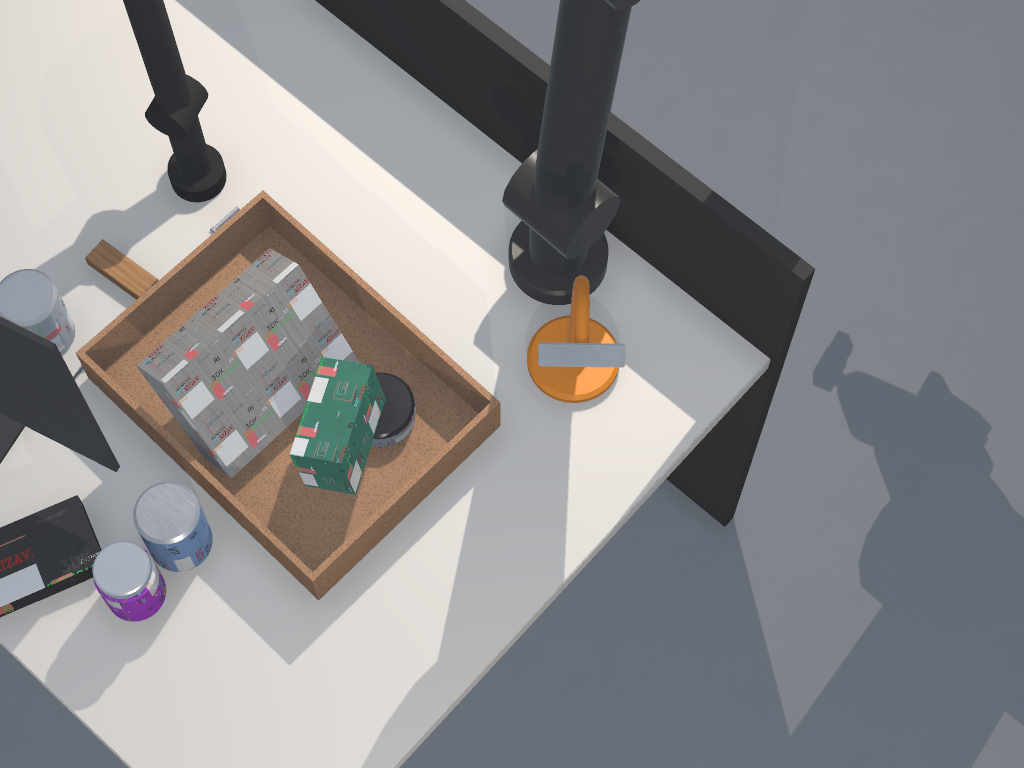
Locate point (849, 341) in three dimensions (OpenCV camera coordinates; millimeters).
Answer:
(527, -66, 3024)

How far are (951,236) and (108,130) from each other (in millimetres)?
1373

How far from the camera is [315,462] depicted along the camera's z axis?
216.1 cm

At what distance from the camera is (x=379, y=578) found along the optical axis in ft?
7.33

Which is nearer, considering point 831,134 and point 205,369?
point 205,369

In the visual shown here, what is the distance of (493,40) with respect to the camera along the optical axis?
2.25 m

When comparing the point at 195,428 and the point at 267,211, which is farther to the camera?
the point at 267,211

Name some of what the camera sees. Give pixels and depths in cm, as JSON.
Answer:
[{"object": "block", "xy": [120, 269], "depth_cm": 236.5}, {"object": "can", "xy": [37, 306], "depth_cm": 224.6}]

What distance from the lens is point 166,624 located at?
7.258 feet

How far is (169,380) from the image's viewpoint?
214.0cm

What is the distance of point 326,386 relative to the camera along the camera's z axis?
219.4 cm

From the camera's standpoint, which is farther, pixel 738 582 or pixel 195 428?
pixel 738 582

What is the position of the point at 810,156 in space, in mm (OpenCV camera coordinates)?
(486, -370, 3152)

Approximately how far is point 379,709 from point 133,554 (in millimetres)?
324

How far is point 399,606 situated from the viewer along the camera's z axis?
2.22m

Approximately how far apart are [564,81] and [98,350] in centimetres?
67.3

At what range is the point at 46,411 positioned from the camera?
2.08 meters

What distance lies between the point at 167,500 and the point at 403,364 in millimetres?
346
